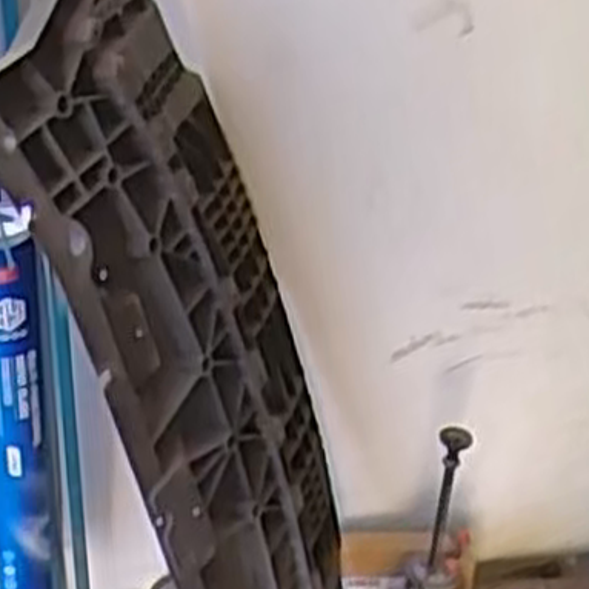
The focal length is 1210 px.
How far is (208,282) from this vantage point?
129.7 centimetres

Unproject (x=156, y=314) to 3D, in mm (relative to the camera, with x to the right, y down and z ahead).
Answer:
(-142, 20, 1239)

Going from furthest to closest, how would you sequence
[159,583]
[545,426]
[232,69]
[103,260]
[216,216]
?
[545,426] → [159,583] → [232,69] → [216,216] → [103,260]

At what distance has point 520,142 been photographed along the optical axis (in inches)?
60.30

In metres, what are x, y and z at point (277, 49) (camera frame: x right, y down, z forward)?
(-0.021, -0.300, 1.472)

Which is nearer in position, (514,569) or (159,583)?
(159,583)

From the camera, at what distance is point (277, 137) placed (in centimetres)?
153.6

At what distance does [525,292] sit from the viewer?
1.650 m

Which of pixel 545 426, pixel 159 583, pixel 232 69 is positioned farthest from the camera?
pixel 545 426

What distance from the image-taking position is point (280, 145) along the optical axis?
154.5 centimetres

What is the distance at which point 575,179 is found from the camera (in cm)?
158.5

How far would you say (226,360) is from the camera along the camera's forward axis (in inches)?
52.81

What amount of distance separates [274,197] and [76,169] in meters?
0.503

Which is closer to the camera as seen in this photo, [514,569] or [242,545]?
[242,545]

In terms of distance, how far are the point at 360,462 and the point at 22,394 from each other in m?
0.608

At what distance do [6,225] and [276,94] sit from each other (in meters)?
0.471

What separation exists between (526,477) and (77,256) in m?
0.984

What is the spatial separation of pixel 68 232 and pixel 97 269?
8.0cm

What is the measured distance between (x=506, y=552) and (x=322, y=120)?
799 millimetres

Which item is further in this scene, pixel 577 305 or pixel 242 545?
pixel 577 305

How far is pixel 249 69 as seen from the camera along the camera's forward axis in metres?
1.477

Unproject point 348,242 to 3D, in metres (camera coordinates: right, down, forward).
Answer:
(0.071, -0.069, 1.603)

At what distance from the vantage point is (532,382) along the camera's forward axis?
5.784 feet
